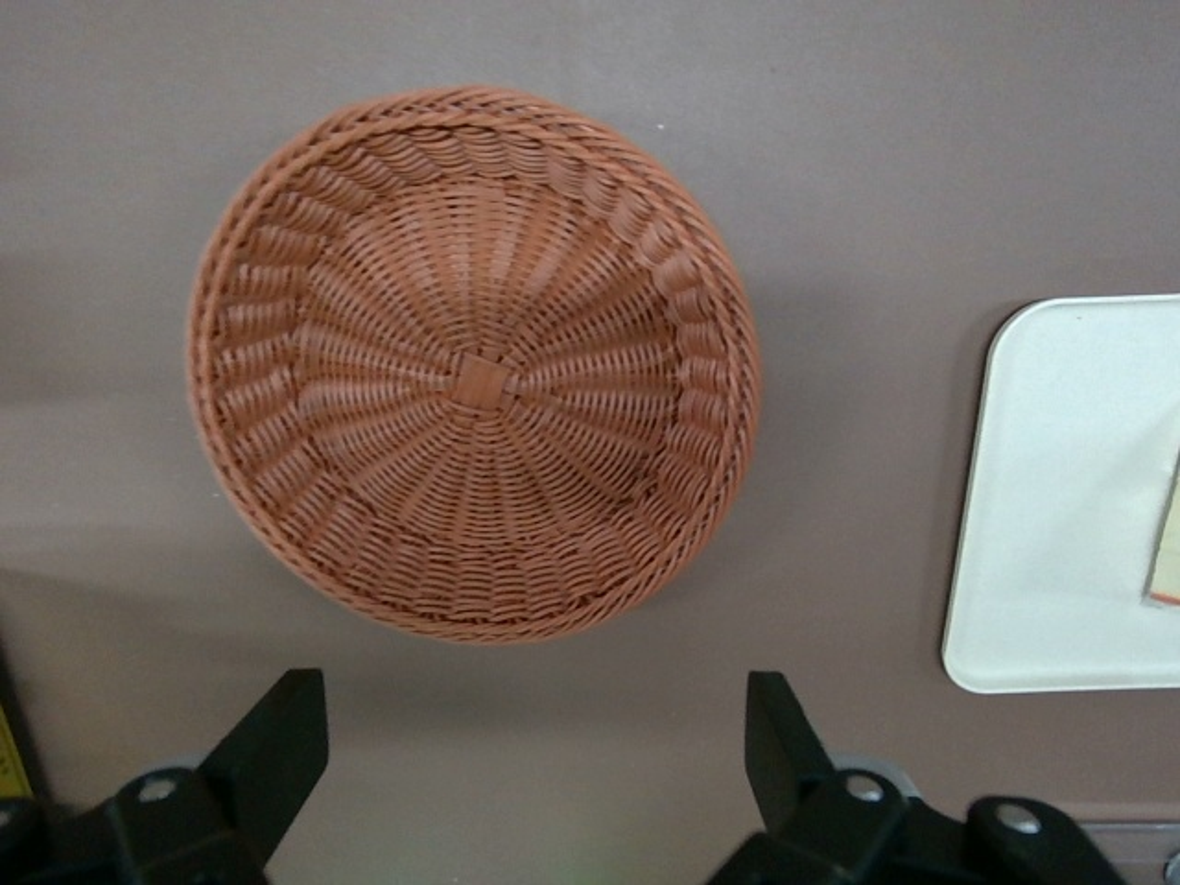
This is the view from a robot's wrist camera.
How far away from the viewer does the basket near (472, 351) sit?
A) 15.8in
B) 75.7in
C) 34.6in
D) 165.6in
A
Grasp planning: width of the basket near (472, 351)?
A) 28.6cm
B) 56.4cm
A
